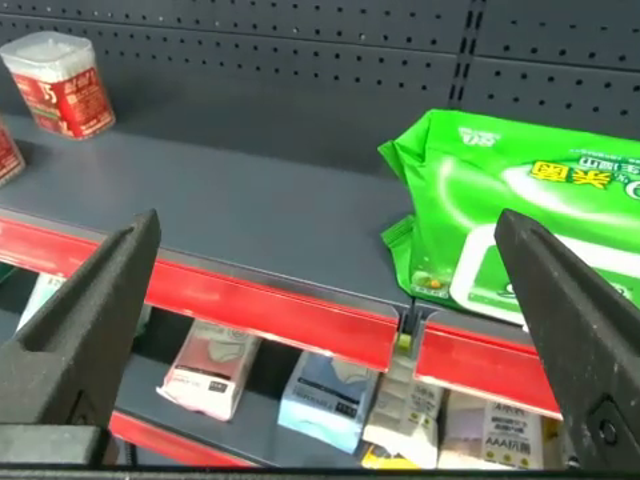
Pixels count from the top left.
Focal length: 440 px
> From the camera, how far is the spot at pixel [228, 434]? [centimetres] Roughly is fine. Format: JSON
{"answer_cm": 63}
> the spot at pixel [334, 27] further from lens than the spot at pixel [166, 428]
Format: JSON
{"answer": false}
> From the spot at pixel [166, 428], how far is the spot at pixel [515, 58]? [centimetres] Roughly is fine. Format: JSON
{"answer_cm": 65}
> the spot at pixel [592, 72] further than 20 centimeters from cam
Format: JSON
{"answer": true}
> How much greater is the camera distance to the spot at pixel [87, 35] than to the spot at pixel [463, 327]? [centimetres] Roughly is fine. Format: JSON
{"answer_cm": 29}
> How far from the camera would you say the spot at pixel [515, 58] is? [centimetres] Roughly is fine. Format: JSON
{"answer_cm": 44}
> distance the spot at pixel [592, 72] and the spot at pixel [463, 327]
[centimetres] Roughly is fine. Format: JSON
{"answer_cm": 31}
